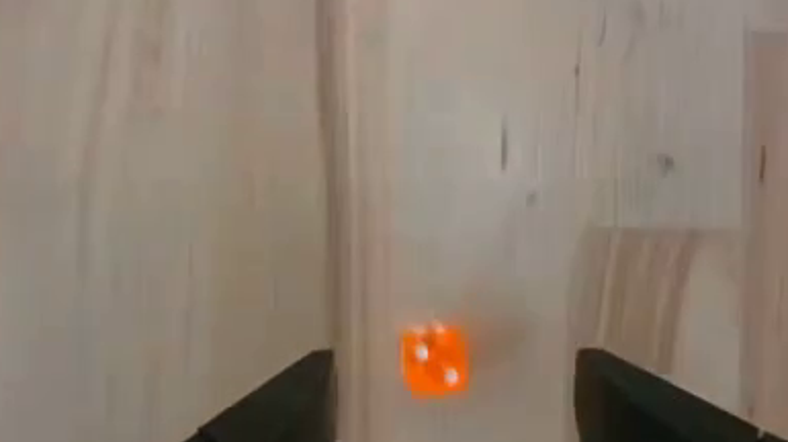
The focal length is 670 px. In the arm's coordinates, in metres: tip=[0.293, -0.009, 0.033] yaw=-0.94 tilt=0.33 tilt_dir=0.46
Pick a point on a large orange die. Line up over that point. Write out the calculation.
Large orange die: at (432, 344)
Spot straight below the gripper: (434, 336)
Gap right in the image ≈ -0.001 m
Gap up in the image ≈ -0.001 m
Image right, in the arm's axes = (cos(yaw), sin(yaw)) = (cos(-0.94), sin(-0.94)) = (0.590, -0.808)
Image up, in the arm's axes = (-sin(yaw), cos(yaw)) = (0.808, 0.590)
Move = gap right * image right + gap up * image up = -0.001 * (0.590, -0.808) + (-0.001) * (0.808, 0.590) = (-0.001, 0.000) m
New position = tip + move = (0.293, -0.009) + (-0.001, 0.000) = (0.292, -0.009) m
Length of the move = sqrt((-0.001)^2 + 0.000^2) = 0.001 m
Lined up to begin with (within 0.02 m)? 0.001 < 0.02, so yes
